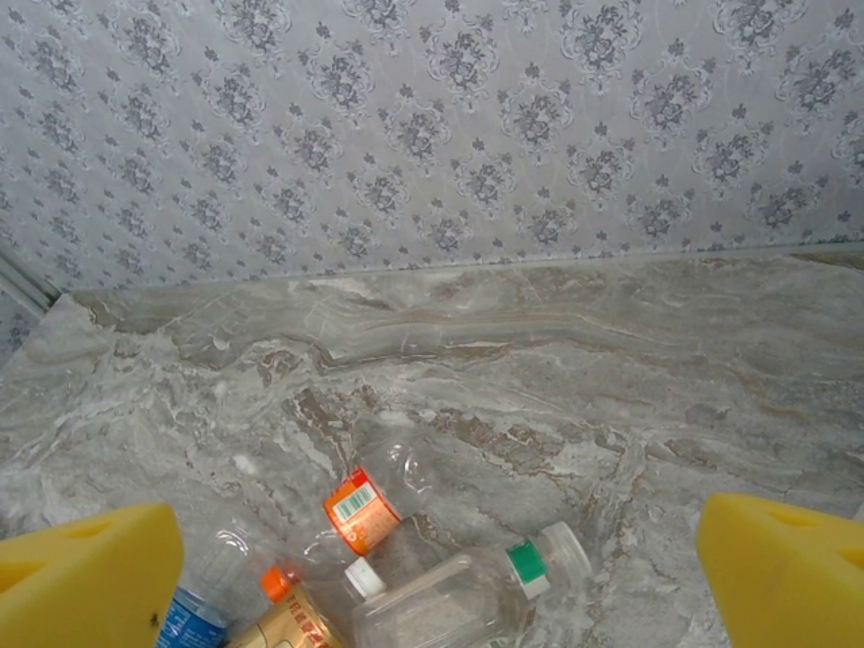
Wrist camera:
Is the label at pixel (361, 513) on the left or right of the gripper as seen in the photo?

Left.

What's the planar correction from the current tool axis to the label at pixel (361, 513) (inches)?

2.2 inches left, then 8.8 inches down.

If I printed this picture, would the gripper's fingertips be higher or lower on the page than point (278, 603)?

Higher.

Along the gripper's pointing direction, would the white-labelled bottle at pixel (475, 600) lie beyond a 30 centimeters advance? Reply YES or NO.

NO.

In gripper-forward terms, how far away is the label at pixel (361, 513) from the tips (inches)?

About 9.0 inches.

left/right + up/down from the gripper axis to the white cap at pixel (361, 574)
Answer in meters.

0.052 meters left, then 0.251 meters down.

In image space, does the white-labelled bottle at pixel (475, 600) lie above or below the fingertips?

Below.

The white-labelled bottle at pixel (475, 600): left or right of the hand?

Right.

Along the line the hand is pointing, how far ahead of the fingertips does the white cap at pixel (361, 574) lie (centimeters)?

About 19.5 centimeters.

